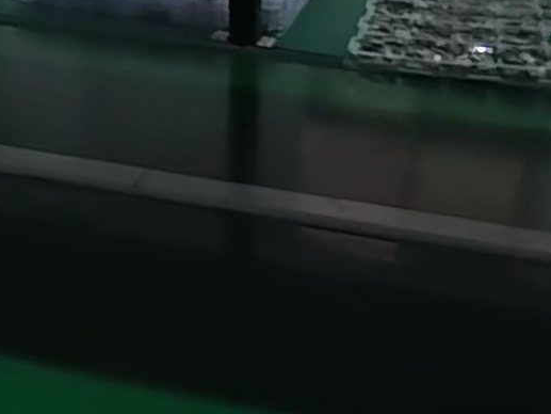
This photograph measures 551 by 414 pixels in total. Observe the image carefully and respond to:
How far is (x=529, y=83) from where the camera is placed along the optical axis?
44.14 inches

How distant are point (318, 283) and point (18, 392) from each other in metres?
0.999

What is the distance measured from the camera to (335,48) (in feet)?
3.921

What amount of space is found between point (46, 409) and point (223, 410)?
15.2 centimetres

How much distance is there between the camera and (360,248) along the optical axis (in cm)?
152.1

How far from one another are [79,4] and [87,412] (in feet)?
2.983

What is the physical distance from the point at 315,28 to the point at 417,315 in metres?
0.584

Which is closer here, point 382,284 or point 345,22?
point 345,22

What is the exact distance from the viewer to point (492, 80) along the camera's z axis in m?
1.151

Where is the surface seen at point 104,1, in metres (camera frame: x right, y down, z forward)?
(-0.297, -0.358, 1.340)

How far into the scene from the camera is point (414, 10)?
1363 millimetres

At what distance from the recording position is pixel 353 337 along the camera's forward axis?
154.8 cm

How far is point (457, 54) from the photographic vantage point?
1.197m

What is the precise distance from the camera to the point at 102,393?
0.656 metres

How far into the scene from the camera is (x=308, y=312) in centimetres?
161.2

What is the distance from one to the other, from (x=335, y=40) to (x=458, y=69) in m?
0.206

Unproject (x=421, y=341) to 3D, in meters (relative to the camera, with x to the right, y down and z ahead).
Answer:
(0.281, 0.260, 1.471)

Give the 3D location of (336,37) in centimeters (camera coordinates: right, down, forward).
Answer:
(9.7, -27.1, 123.0)

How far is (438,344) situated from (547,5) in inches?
25.70
